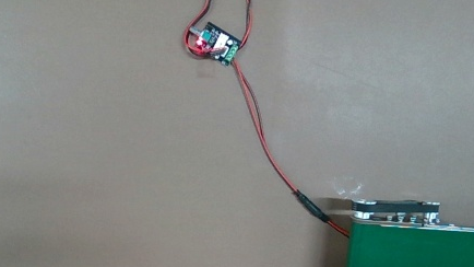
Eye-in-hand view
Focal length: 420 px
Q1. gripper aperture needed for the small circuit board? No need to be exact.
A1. about 3 cm

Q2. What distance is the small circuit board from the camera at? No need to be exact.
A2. about 52 cm

